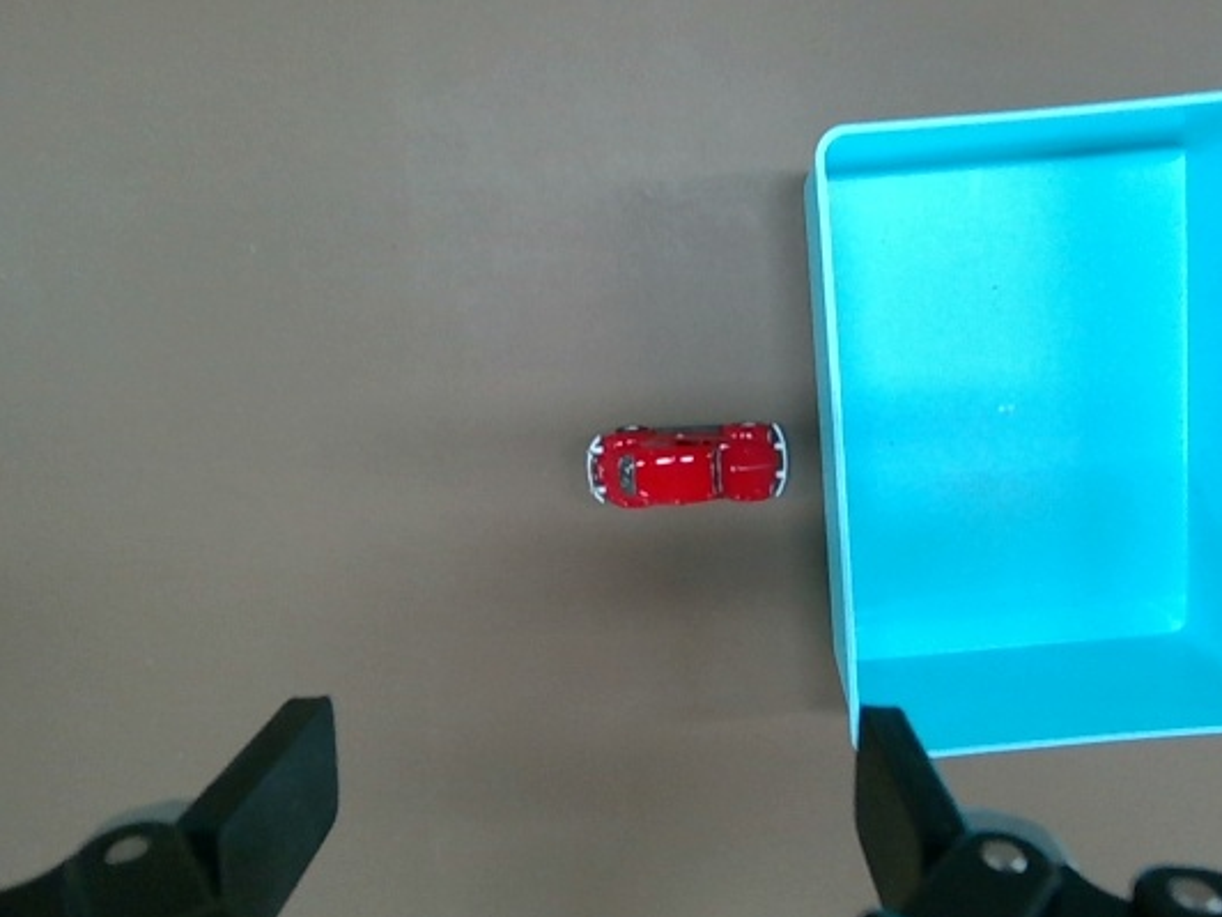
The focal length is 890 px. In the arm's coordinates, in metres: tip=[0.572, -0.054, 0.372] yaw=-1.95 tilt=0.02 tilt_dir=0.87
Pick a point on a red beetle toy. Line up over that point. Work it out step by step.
Red beetle toy: at (685, 465)
Where the gripper would land: (647, 445)
Gap right in the image ≈ 0.020 m
Gap up in the image ≈ -0.010 m
Image right, in the arm's axes = (cos(yaw), sin(yaw)) = (cos(-1.95), sin(-1.95)) = (-0.370, -0.929)
Image up, in the arm's axes = (-sin(yaw), cos(yaw)) = (0.929, -0.370)
Move = gap right × image right + gap up × image up = 0.020 × (-0.370, -0.929) + (-0.010) × (0.929, -0.370) = (-0.017, -0.015) m
Goal = tip + move = (0.572, -0.054) + (-0.017, -0.015) = (0.555, -0.069) m
Length of the move = √((-0.017)² + (-0.015)²) = 0.023 m
Already lined up (within 0.02 m)? 0.023 ≥ 0.02, so no
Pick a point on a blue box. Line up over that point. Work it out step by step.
Blue box: at (830, 447)
Where the gripper would land: (647, 445)
Gap right in the image ≈ 0.098 m
Gap up in the image ≈ -0.001 m
Image right, in the arm's axes = (cos(yaw), sin(yaw)) = (cos(-1.95), sin(-1.95)) = (-0.370, -0.929)
Image up, in the arm's axes = (-sin(yaw), cos(yaw)) = (0.929, -0.370)
Move = gap right × image right + gap up × image up = 0.098 × (-0.370, -0.929) + (-0.001) × (0.929, -0.370) = (-0.037, -0.091) m
Goal = tip + move = (0.572, -0.054) + (-0.037, -0.091) = (0.535, -0.145) m
Length of the move = √((-0.037)² + (-0.091)²) = 0.098 m
Already lined up (within 0.02 m)? 0.098 ≥ 0.02, so no
